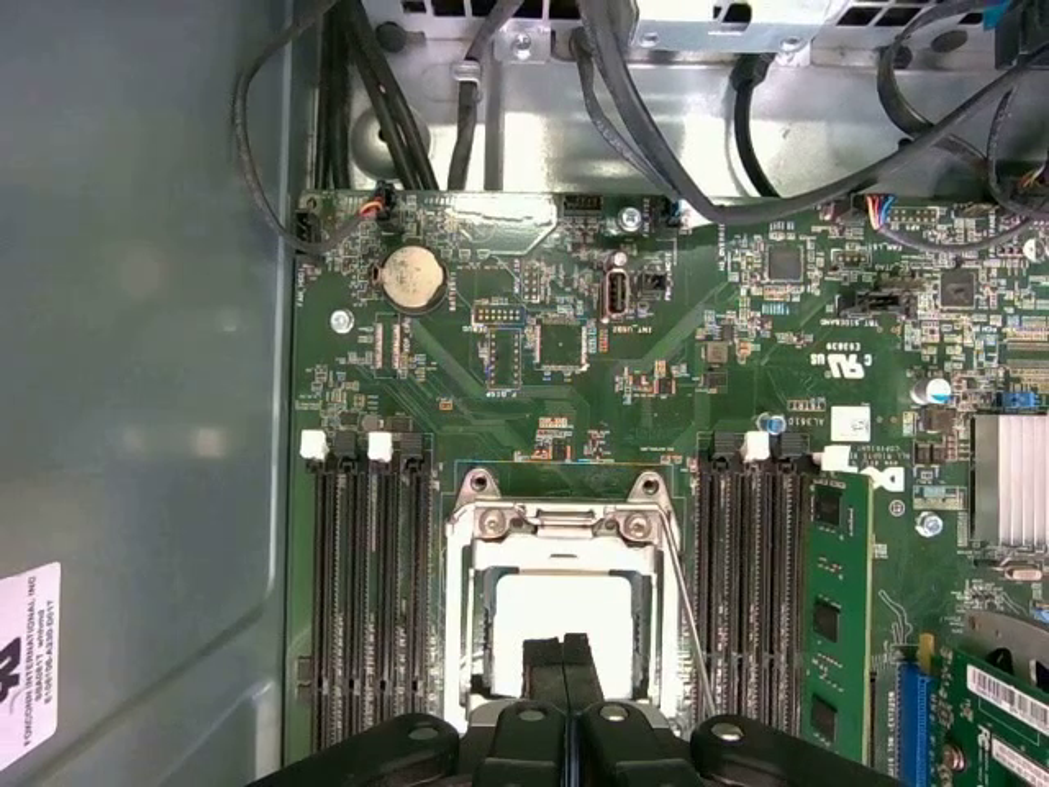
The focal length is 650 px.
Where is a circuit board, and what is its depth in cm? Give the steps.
Location: (569, 345)
Endpoints: (292, 474), (972, 490)
Apparent size = sqrt((972 - 292)^2 + (490 - 474)^2) = 680 px
True size: about 22.4 cm
Distance = focal length * true size / apparent size = 650 * 22.4 / 680 = 21.4 cm
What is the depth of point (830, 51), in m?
0.230
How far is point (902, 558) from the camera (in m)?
0.212
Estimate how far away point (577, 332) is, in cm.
21.4
